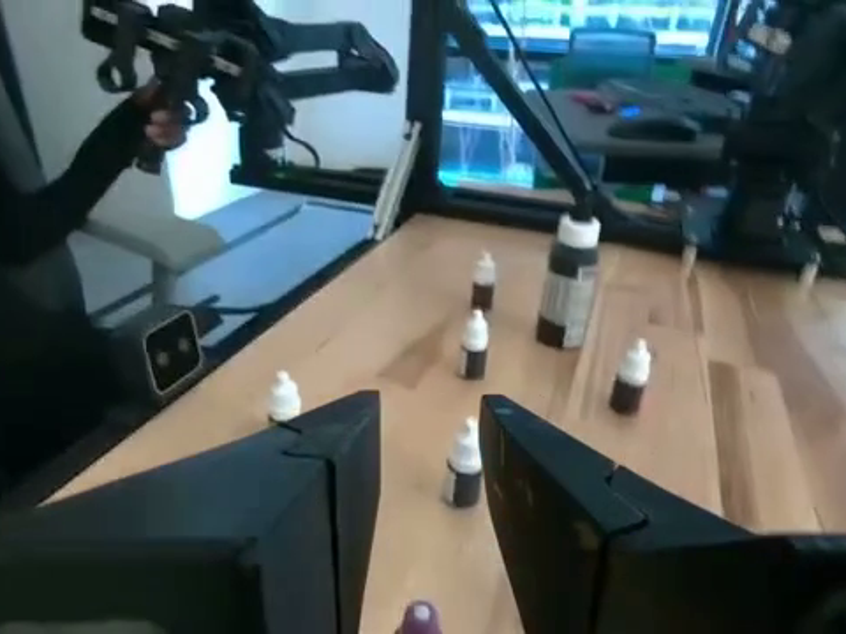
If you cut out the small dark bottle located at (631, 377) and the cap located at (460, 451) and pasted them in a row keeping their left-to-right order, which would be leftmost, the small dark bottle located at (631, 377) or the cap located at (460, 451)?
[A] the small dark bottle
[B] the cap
[B] the cap
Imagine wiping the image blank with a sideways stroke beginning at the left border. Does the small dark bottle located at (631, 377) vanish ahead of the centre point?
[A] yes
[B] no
[B] no
